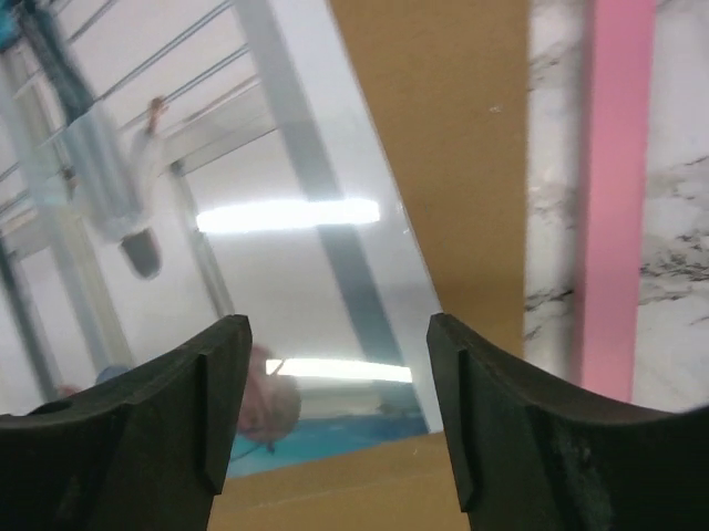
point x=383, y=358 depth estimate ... 22.4 cm
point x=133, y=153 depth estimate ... 24.6 cm
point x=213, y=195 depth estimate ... 23.6 cm
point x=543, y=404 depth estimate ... 7.2 cm
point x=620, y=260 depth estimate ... 17.7 cm
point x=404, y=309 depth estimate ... 21.9 cm
